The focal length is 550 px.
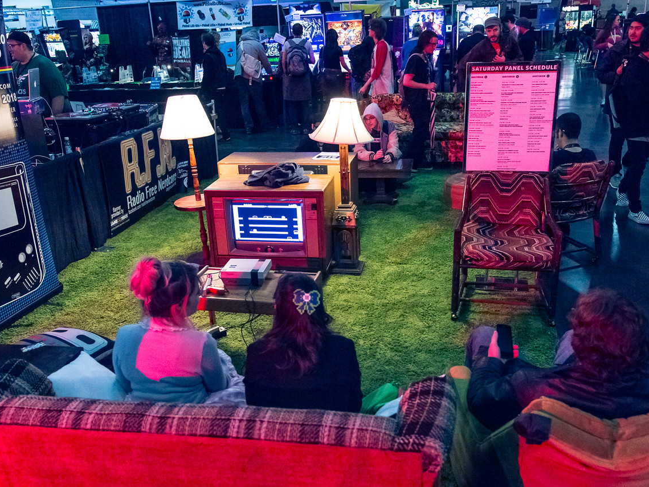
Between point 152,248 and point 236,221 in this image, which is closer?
point 236,221

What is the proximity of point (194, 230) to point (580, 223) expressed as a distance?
418 centimetres

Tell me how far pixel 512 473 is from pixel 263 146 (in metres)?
8.22

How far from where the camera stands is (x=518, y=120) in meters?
4.14

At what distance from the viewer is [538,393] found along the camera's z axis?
1.96 m

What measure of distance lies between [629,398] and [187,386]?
1.72 m

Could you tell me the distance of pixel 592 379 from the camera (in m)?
1.86

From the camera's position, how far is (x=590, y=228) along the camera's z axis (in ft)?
18.8

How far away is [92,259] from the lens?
551cm

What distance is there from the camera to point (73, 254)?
5.38 m

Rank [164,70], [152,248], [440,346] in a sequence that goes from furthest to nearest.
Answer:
[164,70] > [152,248] > [440,346]

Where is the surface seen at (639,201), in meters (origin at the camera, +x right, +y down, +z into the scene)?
(3.21, -0.43, 5.71)

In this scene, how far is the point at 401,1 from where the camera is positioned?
66.0ft

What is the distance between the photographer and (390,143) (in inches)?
266

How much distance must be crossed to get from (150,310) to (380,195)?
4.61 m

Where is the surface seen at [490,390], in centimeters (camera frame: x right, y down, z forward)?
(64, 56, 213)

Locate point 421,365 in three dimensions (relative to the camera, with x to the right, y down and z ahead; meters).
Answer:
(0.63, 0.79, 3.57)

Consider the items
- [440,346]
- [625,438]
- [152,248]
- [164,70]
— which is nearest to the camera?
[625,438]

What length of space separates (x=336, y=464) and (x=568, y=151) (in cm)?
412

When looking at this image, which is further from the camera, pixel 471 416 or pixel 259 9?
pixel 259 9

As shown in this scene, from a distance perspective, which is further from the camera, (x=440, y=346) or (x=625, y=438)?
(x=440, y=346)

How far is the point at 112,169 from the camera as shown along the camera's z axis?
5.82 m

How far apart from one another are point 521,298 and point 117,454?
355 cm
